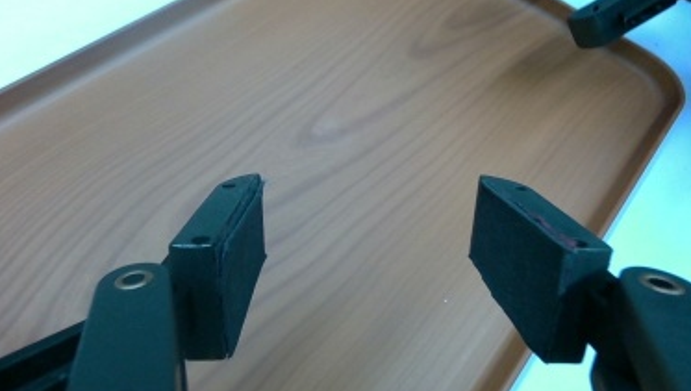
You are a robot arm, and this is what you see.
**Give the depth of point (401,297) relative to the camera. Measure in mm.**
182 millimetres.

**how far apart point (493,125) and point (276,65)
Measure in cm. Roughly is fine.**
13 centimetres.

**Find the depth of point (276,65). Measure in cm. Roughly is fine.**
24 centimetres.

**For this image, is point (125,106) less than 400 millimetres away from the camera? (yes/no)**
Yes.

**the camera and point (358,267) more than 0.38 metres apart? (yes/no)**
No.

